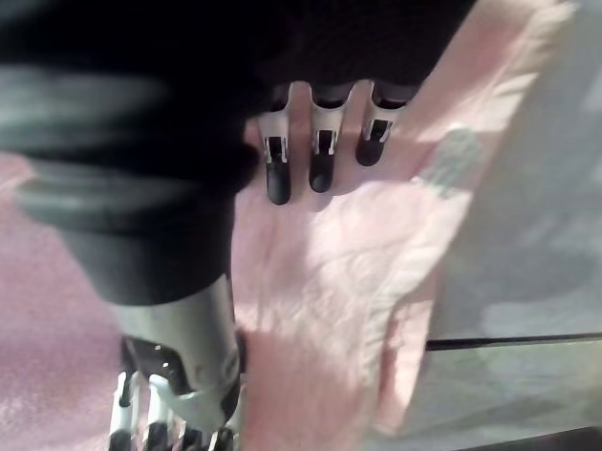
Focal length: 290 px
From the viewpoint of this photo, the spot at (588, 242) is 22.6 centimeters away.
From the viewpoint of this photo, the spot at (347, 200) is 17.7 centimeters away.
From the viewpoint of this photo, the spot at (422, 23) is 6.3 centimeters away.
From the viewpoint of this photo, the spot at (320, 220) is 18.4 centimeters away.
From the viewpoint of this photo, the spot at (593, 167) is 18.8 centimeters away.
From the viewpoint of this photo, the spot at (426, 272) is 19.1 centimeters away.
